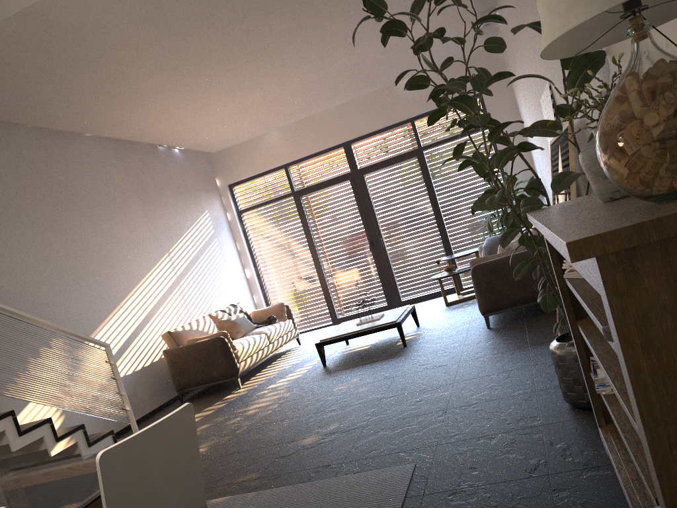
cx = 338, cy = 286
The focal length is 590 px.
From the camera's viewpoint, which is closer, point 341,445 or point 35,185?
point 341,445

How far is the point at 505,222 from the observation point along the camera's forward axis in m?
3.03

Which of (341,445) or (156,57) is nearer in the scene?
(341,445)

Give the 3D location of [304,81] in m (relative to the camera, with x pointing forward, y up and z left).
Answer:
(7.47, 2.61, 0.43)

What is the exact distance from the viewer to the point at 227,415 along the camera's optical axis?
590cm

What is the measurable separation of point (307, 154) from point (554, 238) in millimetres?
8829

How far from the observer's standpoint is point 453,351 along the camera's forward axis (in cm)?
562

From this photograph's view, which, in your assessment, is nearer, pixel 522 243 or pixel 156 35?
pixel 522 243

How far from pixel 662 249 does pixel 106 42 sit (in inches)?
191

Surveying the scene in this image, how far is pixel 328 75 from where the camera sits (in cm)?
753

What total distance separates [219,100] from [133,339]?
3.10m

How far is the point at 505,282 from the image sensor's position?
5.99 meters

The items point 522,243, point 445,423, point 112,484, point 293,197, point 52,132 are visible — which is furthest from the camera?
point 293,197

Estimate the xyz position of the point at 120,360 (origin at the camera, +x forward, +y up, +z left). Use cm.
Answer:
(681, -86, 253)

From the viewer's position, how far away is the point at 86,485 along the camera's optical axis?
7.13 feet

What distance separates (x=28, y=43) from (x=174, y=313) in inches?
169

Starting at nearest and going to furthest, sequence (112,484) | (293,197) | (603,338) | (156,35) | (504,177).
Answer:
1. (112,484)
2. (603,338)
3. (156,35)
4. (504,177)
5. (293,197)

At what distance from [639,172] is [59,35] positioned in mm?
4533

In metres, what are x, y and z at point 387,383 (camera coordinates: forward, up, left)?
(5.20, -0.86, -0.43)

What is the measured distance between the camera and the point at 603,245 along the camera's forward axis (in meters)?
1.03

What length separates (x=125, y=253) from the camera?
742 centimetres

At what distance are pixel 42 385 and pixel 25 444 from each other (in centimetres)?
46

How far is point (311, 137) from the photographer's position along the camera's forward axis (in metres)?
9.77
